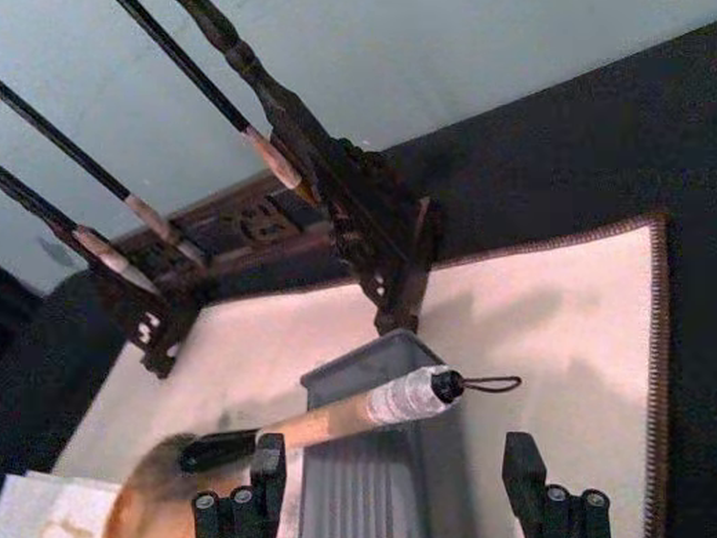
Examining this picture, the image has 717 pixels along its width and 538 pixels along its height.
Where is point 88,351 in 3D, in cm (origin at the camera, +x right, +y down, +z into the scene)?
(-30.6, 9.3, 61.8)

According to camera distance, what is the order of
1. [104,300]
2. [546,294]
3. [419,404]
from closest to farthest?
[419,404] < [546,294] < [104,300]

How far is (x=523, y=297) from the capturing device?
0.888 ft

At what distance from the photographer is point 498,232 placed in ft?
1.040

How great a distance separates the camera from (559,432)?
0.707 ft

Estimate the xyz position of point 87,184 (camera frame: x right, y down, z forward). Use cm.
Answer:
(-33.6, -10.5, 68.0)

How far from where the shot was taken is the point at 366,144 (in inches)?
19.00

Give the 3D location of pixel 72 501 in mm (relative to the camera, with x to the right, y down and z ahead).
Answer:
(-209, 170, 395)

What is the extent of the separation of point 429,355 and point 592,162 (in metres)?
0.154

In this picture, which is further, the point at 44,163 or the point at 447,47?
the point at 44,163

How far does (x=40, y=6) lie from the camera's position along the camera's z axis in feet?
1.546

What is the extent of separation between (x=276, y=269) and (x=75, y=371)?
1.004 ft

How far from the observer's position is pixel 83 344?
646mm

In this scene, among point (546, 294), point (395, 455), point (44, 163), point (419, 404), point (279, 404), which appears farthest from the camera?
point (44, 163)

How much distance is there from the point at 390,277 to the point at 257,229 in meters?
0.096

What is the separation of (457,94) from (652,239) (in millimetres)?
219

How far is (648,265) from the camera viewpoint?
0.235 meters

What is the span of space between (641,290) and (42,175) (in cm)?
71.2

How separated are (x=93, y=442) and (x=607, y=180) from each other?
1.489 ft

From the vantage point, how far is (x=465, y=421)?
0.808 ft

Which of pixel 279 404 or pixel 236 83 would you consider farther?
pixel 236 83

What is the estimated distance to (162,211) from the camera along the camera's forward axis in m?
0.674

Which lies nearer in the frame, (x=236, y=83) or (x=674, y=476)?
(x=674, y=476)
